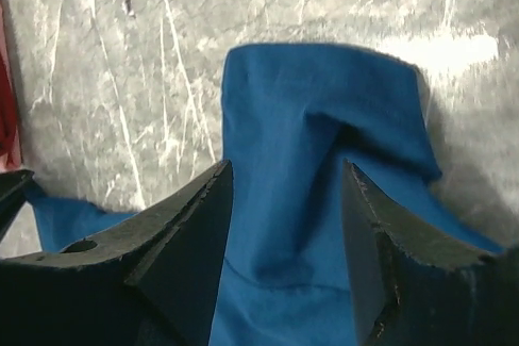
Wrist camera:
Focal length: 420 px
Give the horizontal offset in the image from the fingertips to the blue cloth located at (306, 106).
right by 8 millimeters
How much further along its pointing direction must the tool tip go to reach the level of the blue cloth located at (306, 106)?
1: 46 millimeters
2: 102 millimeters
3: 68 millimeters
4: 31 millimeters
1: 46 millimeters
